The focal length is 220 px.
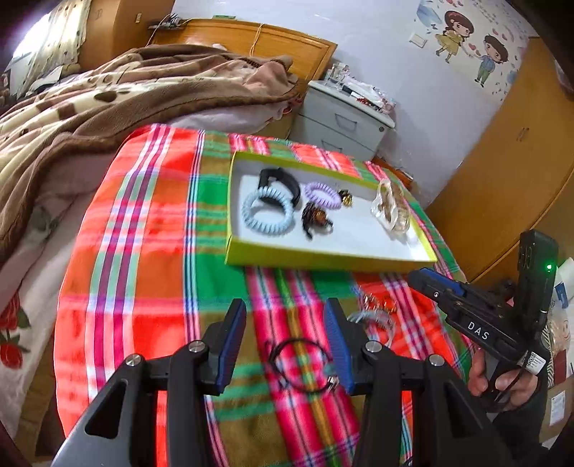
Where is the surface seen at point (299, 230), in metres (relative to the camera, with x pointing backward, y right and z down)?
(-0.242, 0.017, -0.018)

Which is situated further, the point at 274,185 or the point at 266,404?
the point at 274,185

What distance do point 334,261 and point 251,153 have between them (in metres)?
0.169

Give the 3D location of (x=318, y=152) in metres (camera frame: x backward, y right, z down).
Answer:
(-0.382, 0.065, -0.175)

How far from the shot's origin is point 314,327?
0.179m

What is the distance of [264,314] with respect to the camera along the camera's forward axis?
17.1cm

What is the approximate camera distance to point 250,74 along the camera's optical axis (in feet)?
2.410

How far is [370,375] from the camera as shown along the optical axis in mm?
65

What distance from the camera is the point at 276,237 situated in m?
0.226

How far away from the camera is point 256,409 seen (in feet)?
0.405

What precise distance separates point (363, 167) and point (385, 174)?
0.073 meters

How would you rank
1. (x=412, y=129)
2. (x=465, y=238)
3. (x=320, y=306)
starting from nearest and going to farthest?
(x=320, y=306) → (x=465, y=238) → (x=412, y=129)

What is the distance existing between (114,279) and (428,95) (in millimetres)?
1546

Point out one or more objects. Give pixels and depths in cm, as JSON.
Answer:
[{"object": "plaid cloth", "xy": [143, 251], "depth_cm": 16.5}]

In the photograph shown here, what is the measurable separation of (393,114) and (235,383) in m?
1.446

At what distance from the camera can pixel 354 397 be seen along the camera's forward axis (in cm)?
14.7

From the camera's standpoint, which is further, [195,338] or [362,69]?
[362,69]

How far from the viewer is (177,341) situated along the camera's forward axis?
0.436 ft
